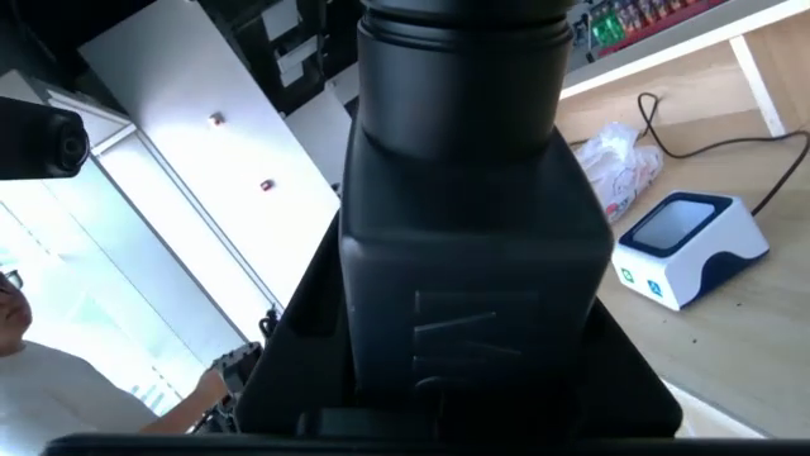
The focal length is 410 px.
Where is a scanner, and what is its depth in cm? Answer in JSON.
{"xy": [690, 247], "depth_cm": 39.2}
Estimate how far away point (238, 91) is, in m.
3.359
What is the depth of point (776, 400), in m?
0.294
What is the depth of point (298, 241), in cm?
355.4
